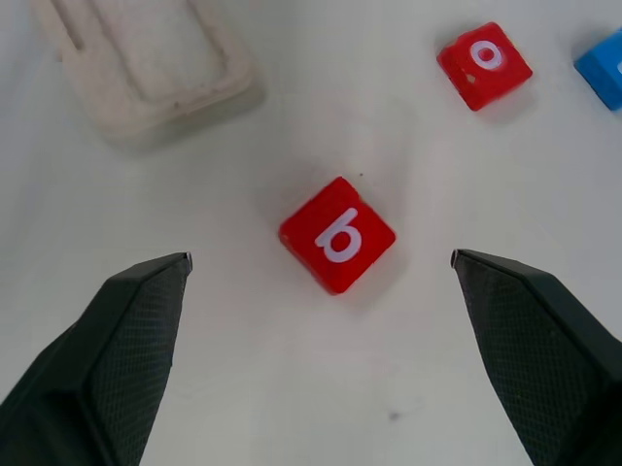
Input: the depth at pixel (107, 127), in centimeters?
Output: 13.8
Input: I want to know how far pixel (254, 151) is from the camera. (in centimeters)
Output: 14.9
Input: What's the camera's distance to pixel (291, 95), in centimeters?
Output: 15.6
Input: how far away is pixel (232, 192) from the camera in this shot
(in centimeters)
Output: 14.5
Input: Camera-to-pixel (528, 440) range, in centimeters?
Output: 7.2
Input: I need the actual distance from pixel (254, 151) to pixel (131, 363), not the on-screen one. (in centimeters)
Output: 9.9
